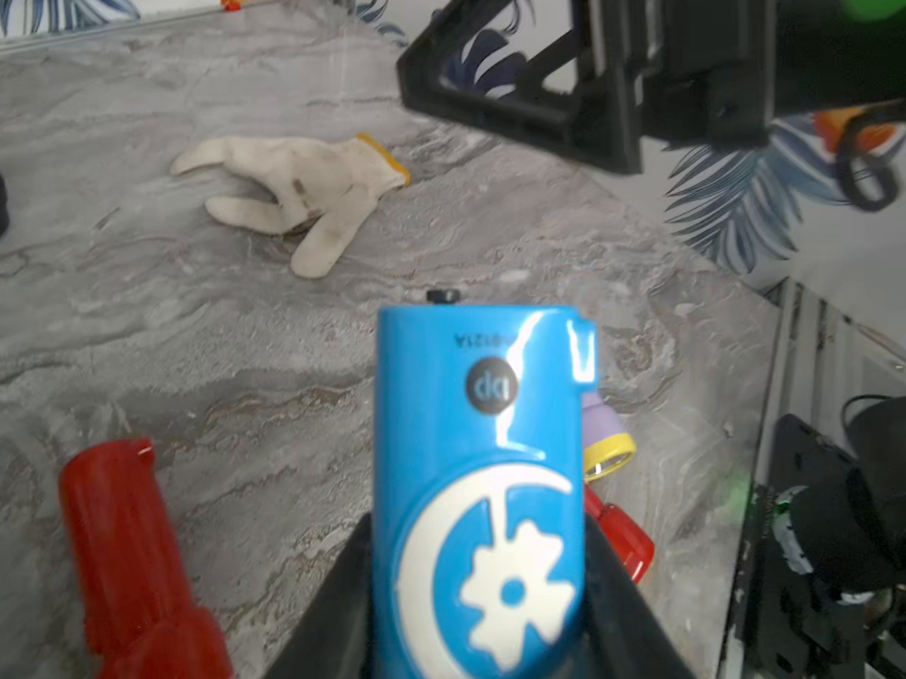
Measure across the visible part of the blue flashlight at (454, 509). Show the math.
Physical size ≈ 3.3 cm
Edges: (374, 508), (584, 513)
Size in pixels = sqrt((584 - 374)^2 + (513 - 508)^2) = 210 px
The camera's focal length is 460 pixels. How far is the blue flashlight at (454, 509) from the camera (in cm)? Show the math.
Depth = focal length * physical size / size in pixels = 460 * 3.3 / 210 = 7.2 cm
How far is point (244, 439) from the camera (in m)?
0.272
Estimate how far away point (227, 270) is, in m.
0.337
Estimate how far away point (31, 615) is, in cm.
20.5
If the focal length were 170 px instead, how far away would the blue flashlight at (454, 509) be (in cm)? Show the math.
Depth = focal length * physical size / size in pixels = 170 * 3.3 / 210 = 2.7 cm
